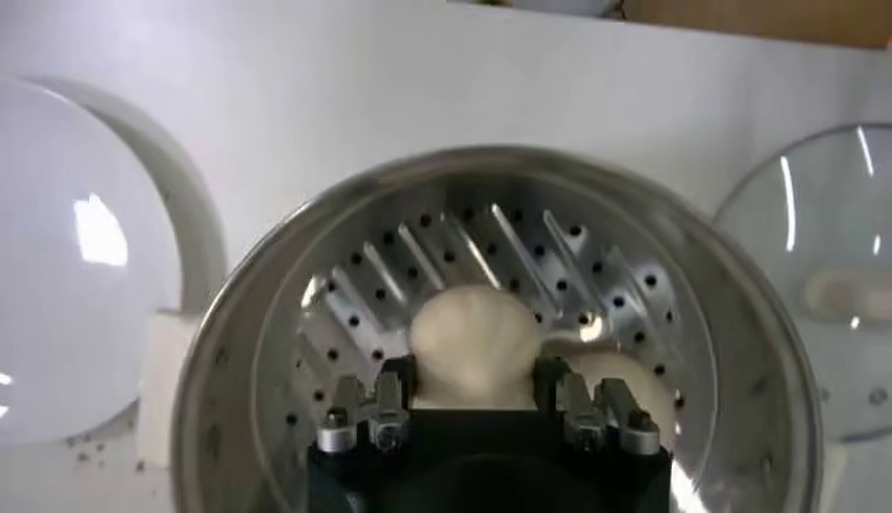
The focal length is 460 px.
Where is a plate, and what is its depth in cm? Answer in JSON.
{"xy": [91, 275], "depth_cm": 40.7}
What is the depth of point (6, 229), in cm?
40.2
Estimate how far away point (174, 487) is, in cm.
20.7
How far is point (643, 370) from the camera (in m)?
0.26
